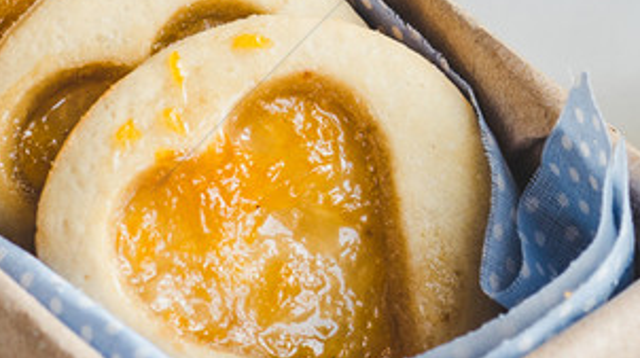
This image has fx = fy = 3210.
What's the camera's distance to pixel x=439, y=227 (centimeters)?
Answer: ~50.7 cm
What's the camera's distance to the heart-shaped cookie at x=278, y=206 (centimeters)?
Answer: ~50.4 cm
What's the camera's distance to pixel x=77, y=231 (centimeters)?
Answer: ~49.1 cm
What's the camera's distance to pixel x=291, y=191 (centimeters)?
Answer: ~50.6 cm
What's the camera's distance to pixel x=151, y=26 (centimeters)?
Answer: ~51.7 cm
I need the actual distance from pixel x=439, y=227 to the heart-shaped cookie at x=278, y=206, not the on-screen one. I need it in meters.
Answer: ~0.026 m
